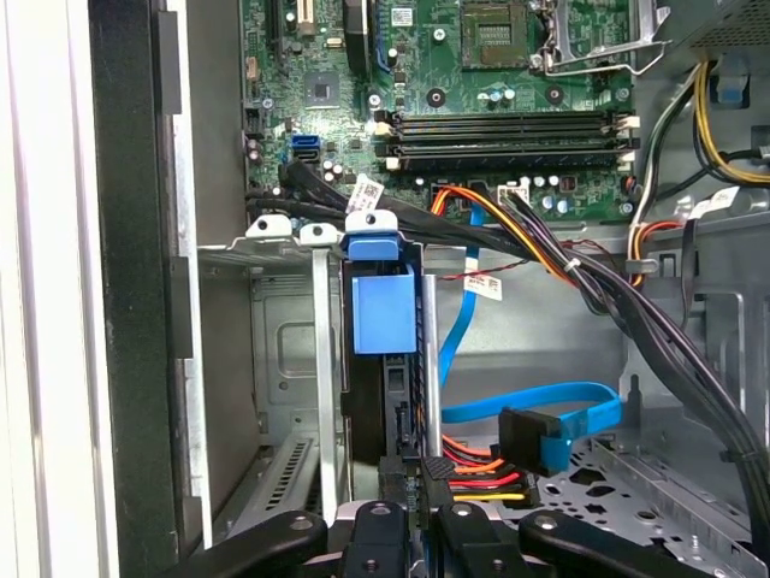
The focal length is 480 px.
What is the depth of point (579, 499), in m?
0.249
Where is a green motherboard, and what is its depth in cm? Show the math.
Position in the image: (448, 59)
Opposite edges: (244, 110), (632, 110)
Span in pixels = 632 - 244 = 388 px
Real span ≈ 24.3 cm
Depth = focal length * real span / span in pixels = 480 * 24.3 / 388 = 30.1 cm
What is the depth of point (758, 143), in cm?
31.3
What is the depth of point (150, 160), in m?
0.143
